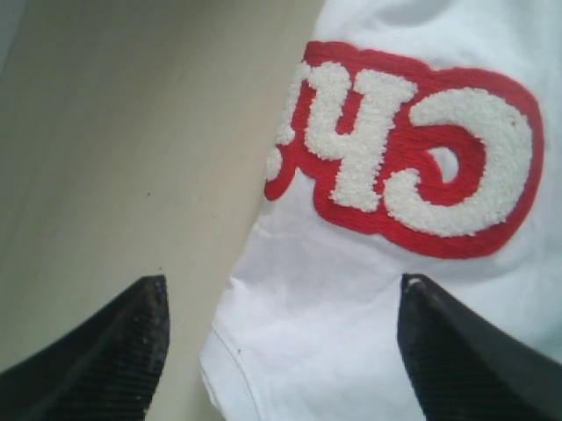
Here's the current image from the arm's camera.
| larger camera distance the spot at <12, 181> or the red-outlined lettering at <409, 158> | spot at <12, 181> |
| the spot at <32, 17> range from camera (cm) | 38.7 |
| distance camera to the spot at <142, 86> (cm) | 32.1 |
| 3D dist the spot at <32, 17> to the red-outlined lettering at <409, 158> (cm) | 35.7 |
